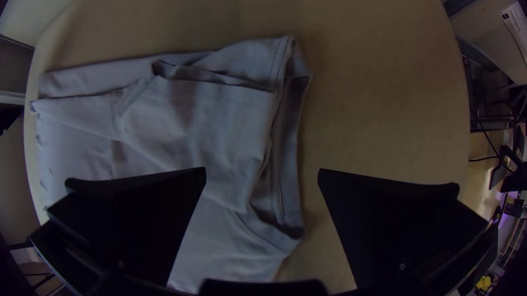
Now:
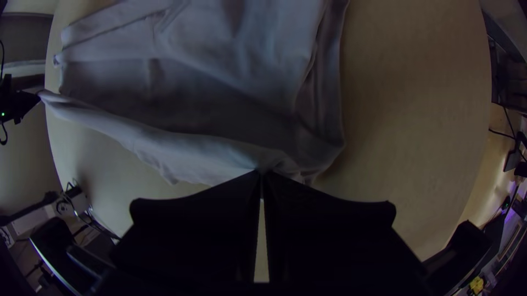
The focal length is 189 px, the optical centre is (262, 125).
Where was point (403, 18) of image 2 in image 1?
[372, 89]
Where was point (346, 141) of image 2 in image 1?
[307, 227]
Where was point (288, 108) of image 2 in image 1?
[243, 207]
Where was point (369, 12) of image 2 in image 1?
[333, 91]
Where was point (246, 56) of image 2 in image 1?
[198, 157]
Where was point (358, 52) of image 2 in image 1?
[318, 141]
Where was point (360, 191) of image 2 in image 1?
[326, 265]
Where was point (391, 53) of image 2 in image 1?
[356, 134]
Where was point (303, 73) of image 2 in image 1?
[256, 174]
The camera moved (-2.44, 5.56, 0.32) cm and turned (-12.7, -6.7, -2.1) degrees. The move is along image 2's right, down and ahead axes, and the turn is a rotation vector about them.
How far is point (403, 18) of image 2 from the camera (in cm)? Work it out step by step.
Same point in image 1: (372, 89)
Lens distortion: too large to triangulate
Estimated depth ≈ 15.1 cm
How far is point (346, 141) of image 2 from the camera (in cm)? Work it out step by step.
Same point in image 1: (307, 227)
Lens distortion: too large to triangulate
Estimated depth ≈ 19.2 cm
